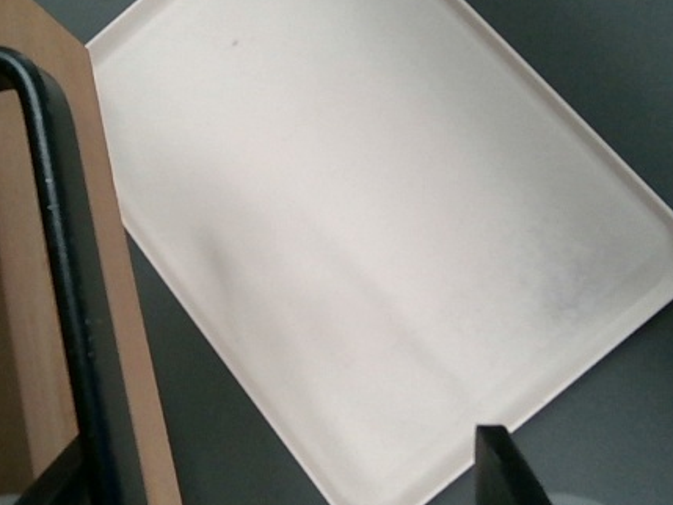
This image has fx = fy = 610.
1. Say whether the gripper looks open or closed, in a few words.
It looks open.
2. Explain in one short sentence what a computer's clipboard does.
It temporarily holds copied or cut data so it can be pasted elsewhere.
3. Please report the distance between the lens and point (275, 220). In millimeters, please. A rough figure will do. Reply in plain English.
The camera sees point (275, 220) at a depth of 393 millimetres.
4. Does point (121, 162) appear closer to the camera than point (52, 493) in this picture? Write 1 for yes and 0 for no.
0
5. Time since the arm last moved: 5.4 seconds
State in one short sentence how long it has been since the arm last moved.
It has been 5.4 seconds since the arm last moved.
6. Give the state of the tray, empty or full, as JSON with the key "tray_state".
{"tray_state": "empty"}
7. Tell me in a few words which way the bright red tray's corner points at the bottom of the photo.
The tray is white, not red; its corner points downward.
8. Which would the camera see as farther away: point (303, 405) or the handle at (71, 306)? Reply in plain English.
As for point (303, 405) and the handle at (71, 306), the farther away is point (303, 405).
